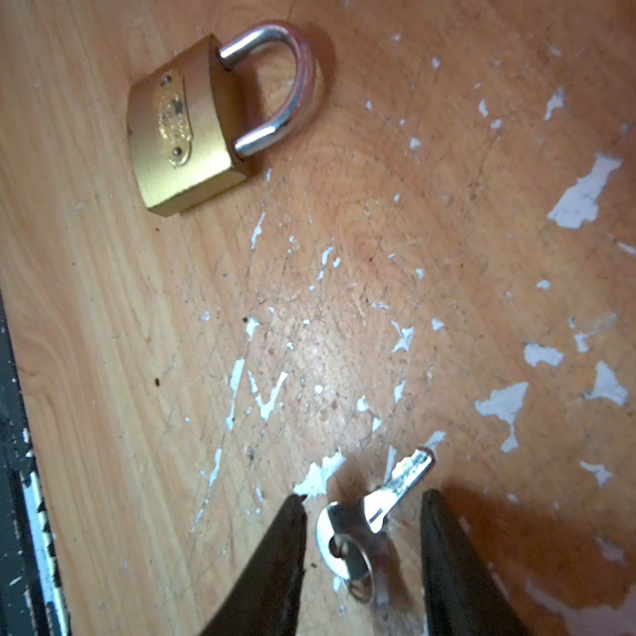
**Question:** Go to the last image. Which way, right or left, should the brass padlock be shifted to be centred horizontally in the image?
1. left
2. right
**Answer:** 2

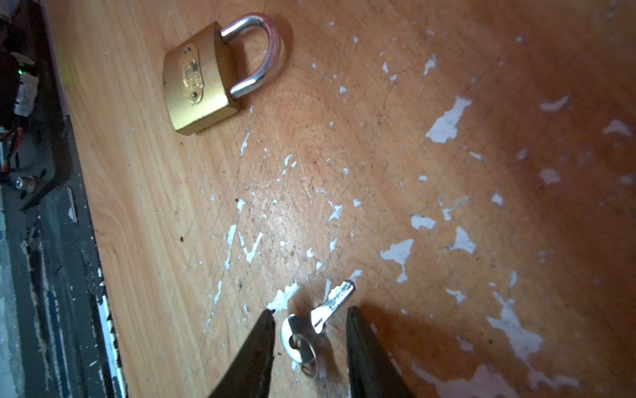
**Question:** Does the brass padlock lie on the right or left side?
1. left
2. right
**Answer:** 1

